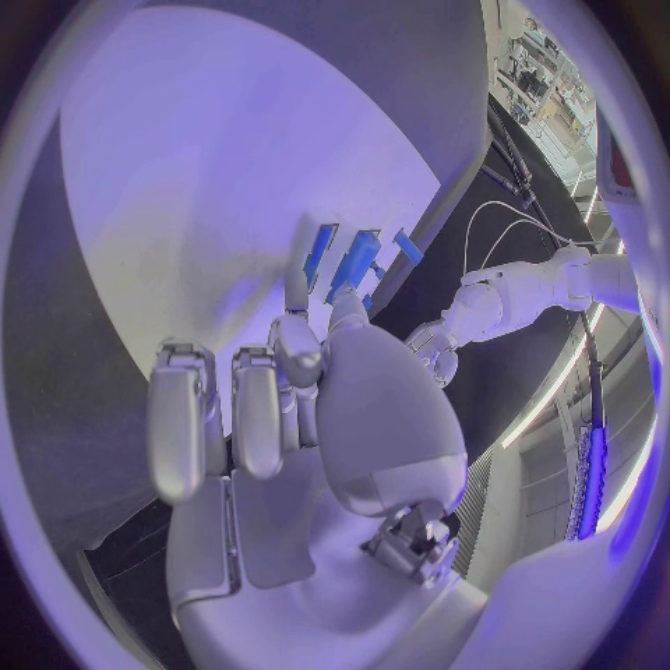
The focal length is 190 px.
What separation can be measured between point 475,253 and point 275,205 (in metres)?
0.751

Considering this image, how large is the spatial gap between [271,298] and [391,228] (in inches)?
6.35

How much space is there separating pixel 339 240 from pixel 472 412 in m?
1.156

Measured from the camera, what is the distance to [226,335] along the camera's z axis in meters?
0.127

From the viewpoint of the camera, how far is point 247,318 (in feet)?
0.437

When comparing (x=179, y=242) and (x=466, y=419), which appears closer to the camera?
(x=179, y=242)

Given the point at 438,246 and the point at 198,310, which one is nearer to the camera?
the point at 198,310

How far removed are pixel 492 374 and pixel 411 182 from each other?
0.991 m

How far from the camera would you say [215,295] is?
0.096 metres

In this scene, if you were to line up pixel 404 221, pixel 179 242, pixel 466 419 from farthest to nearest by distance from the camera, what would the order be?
pixel 466 419
pixel 404 221
pixel 179 242

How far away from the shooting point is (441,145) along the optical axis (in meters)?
0.154

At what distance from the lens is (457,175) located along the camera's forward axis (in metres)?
0.270

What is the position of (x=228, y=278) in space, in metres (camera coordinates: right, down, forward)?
(-0.056, -0.025, 0.096)

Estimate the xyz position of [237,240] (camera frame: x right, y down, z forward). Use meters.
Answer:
(-0.046, -0.038, 0.084)

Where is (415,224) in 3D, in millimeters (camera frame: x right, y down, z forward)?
(143, -146, 272)

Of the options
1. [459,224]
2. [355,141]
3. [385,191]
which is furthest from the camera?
[459,224]

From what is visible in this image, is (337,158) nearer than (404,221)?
Yes

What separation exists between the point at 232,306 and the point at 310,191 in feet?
0.243

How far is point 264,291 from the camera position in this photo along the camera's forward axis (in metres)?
0.127

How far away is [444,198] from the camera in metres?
0.324

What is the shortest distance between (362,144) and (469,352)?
3.249 ft

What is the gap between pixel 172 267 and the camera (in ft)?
0.213

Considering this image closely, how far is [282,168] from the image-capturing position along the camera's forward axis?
0.241 feet
